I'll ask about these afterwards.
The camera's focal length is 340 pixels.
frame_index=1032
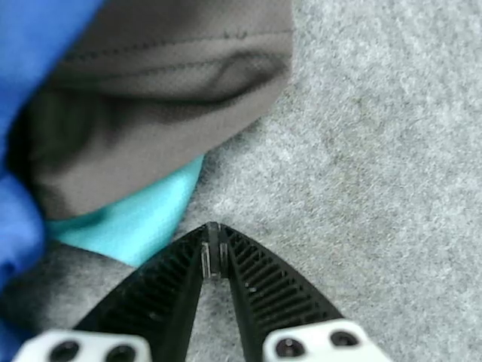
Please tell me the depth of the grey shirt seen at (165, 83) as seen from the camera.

8.7 cm.

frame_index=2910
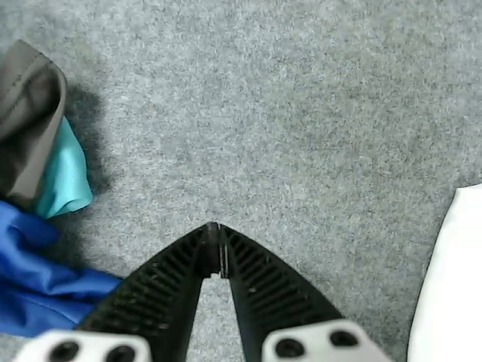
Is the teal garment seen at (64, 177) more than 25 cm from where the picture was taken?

No.

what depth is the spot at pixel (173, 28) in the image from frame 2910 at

20.8 cm.

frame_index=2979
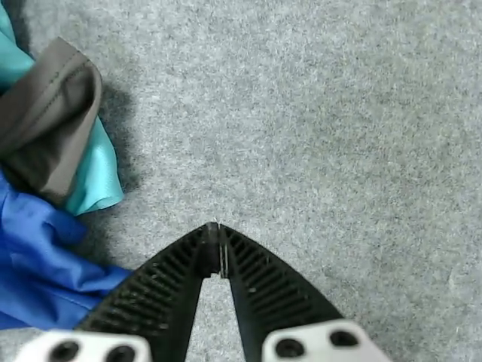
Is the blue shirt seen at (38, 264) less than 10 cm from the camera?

No.

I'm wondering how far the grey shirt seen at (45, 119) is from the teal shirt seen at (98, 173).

3.8 cm.

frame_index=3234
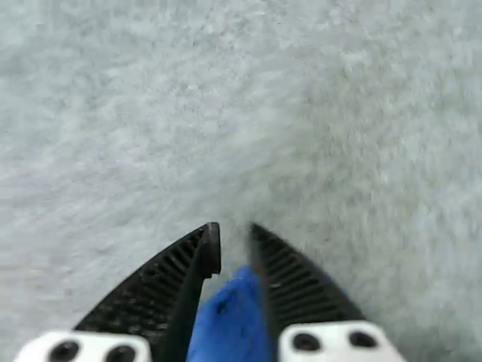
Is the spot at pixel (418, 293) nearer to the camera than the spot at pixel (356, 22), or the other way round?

The spot at pixel (418, 293).

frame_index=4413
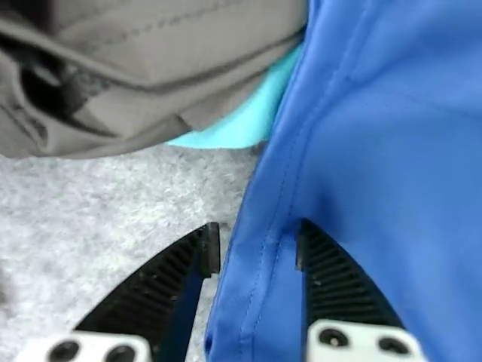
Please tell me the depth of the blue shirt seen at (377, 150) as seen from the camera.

11.2 cm.

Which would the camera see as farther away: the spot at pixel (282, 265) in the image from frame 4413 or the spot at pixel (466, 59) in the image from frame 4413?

The spot at pixel (282, 265) in the image from frame 4413.

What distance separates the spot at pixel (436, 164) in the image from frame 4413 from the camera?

11.3 cm.

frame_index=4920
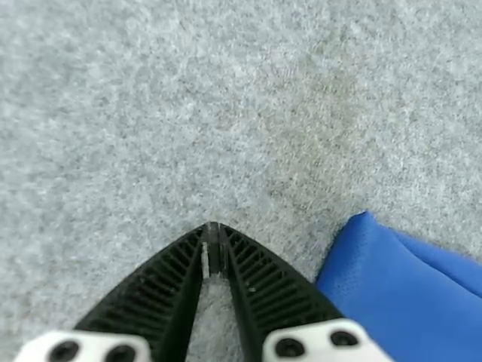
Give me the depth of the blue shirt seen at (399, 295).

14.1 cm.

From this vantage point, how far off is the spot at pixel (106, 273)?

11.4 cm.

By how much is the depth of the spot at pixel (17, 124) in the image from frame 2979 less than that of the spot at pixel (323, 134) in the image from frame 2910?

3.5 cm.

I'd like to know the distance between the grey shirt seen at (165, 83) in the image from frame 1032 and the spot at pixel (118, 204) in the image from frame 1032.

3.9 cm.

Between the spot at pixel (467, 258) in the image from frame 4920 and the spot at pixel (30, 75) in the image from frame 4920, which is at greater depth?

The spot at pixel (467, 258) in the image from frame 4920.

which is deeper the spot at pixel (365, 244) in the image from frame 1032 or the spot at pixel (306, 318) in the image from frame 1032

The spot at pixel (365, 244) in the image from frame 1032.

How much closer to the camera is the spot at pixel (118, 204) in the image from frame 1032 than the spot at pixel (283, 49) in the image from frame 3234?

8.9 cm.

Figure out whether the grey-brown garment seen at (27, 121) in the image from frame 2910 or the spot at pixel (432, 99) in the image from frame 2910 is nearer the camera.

The grey-brown garment seen at (27, 121) in the image from frame 2910.

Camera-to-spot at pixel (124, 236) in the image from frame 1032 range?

10.0 cm.

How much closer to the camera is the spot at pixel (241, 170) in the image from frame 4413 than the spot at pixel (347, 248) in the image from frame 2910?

10.0 cm.

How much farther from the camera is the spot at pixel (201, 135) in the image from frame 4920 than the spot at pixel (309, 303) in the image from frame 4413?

3.7 cm.

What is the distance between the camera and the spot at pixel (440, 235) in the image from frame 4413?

12.7 cm.

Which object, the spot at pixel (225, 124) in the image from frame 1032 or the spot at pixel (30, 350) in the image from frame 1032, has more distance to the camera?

The spot at pixel (225, 124) in the image from frame 1032.

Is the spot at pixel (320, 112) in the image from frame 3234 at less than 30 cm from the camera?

Yes.

